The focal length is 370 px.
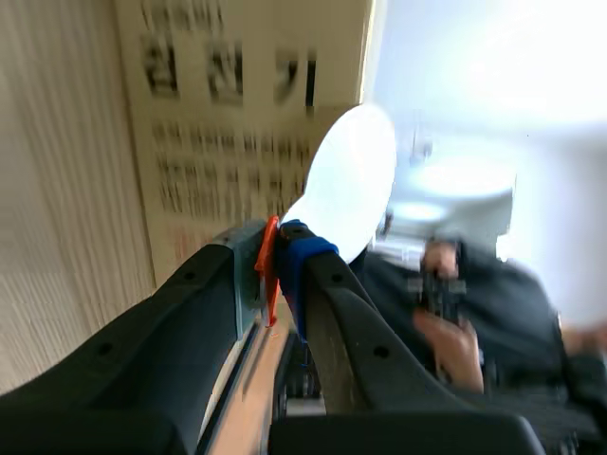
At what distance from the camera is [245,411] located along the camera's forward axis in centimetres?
49.9

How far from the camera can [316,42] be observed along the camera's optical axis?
5.21 inches

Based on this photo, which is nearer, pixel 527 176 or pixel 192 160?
pixel 192 160

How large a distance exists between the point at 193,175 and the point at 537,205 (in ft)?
9.18

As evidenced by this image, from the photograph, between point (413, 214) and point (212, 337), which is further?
point (413, 214)

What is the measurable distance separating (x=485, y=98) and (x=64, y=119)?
7.768 ft

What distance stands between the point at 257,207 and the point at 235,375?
30.4 centimetres

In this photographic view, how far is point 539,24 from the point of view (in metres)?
1.48

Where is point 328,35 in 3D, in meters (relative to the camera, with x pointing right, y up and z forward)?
(0.007, 0.067, 0.130)

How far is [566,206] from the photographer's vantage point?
243.3 centimetres

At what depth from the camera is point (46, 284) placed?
0.14 metres

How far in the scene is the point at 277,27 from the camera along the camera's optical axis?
0.436 feet

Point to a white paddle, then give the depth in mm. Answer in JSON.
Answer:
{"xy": [348, 183], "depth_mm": 155}

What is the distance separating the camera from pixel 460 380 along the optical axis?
0.74m

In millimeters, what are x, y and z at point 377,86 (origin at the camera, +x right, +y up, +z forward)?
(414, 848, 2256)

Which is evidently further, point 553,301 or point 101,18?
point 553,301

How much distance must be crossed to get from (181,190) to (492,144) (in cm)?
278.7

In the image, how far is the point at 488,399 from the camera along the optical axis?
0.73m
